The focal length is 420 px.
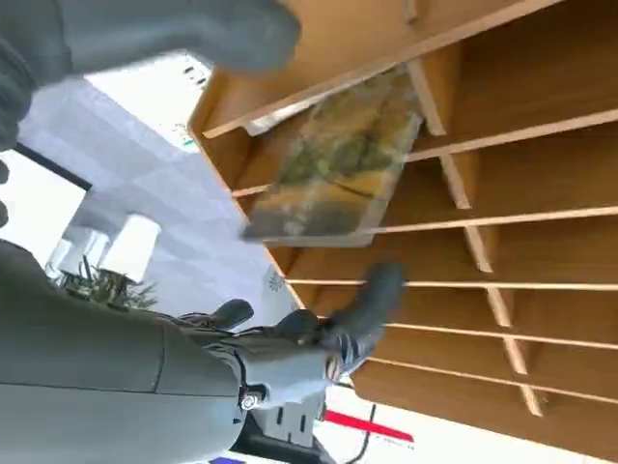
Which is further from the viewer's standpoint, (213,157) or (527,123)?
(213,157)

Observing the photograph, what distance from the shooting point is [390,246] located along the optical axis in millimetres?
166

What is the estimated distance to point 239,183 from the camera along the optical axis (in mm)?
172

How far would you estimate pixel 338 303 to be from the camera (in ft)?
0.645

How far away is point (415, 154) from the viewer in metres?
0.120

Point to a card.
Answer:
[334,159]

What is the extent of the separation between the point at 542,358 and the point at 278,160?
121 mm

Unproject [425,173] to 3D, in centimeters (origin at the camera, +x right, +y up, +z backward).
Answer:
(3.9, 2.0, -14.5)

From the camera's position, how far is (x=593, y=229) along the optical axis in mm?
124

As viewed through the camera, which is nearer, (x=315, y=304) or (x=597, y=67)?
(x=597, y=67)

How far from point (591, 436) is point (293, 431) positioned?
118.7 centimetres

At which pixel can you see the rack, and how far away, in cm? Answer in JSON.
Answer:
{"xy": [572, 251], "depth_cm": 12.4}

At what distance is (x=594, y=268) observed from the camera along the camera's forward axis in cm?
11.8

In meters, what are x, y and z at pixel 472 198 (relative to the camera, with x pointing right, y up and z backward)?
(0.048, 0.010, -0.126)

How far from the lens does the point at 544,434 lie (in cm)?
16.4

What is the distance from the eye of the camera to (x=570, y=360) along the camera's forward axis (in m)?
0.149

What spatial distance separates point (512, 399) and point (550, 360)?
3.4 centimetres

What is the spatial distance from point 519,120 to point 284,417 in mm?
1247

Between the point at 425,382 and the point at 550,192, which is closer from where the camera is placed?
the point at 550,192
